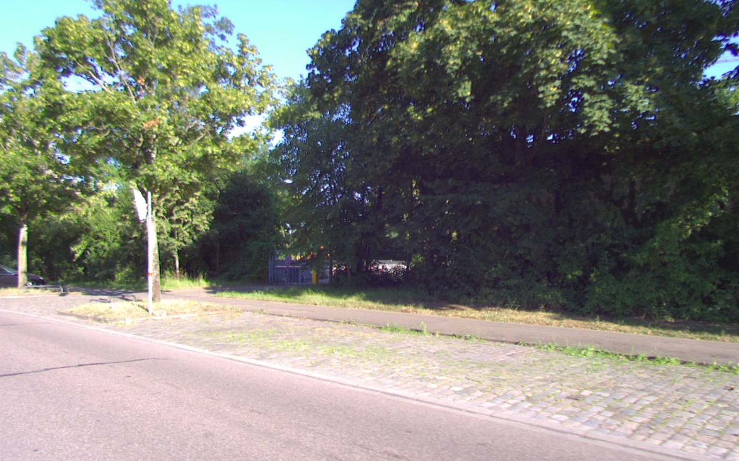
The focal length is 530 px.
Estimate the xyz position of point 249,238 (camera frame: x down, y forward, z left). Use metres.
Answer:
(0.54, 36.51, 8.05)

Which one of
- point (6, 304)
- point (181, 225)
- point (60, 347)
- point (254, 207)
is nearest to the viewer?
point (60, 347)

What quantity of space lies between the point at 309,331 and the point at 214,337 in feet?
6.76

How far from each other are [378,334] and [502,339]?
9.30 ft

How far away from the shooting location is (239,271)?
3520 cm

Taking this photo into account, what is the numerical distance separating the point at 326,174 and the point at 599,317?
42.4 ft

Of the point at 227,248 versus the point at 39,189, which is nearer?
the point at 39,189

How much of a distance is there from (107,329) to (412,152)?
9.26 metres

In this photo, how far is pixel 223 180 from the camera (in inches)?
1280

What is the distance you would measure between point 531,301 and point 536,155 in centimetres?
673

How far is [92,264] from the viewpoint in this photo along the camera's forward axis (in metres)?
35.2

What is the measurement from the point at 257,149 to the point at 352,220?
781 centimetres

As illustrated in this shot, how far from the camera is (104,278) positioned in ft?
111

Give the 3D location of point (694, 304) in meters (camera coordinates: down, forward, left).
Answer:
(1.69, 12.22, -7.71)

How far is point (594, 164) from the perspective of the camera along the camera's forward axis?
17.3 metres

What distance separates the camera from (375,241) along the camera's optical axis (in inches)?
773

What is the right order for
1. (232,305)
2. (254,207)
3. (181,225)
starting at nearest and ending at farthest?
(232,305), (181,225), (254,207)

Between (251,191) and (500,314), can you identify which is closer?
(500,314)

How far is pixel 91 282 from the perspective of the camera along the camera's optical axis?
115 ft

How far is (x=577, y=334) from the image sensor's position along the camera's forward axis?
36.0 feet

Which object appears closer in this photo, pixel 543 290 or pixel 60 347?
pixel 60 347

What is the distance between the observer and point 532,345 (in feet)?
32.1

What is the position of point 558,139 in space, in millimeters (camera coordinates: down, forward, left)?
(-2825, 16904, -6065)
